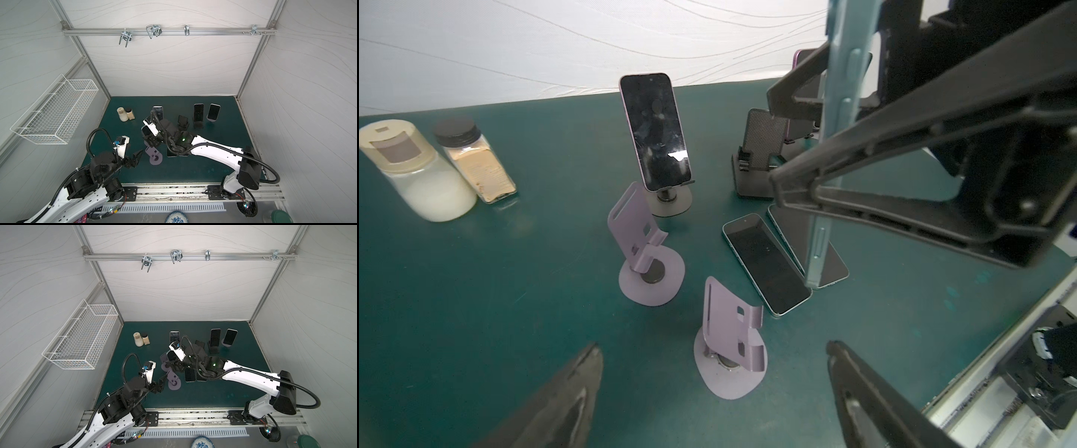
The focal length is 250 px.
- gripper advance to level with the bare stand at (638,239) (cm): 18.1
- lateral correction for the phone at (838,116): right
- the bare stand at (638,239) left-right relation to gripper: left
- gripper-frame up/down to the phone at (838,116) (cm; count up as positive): 7.8
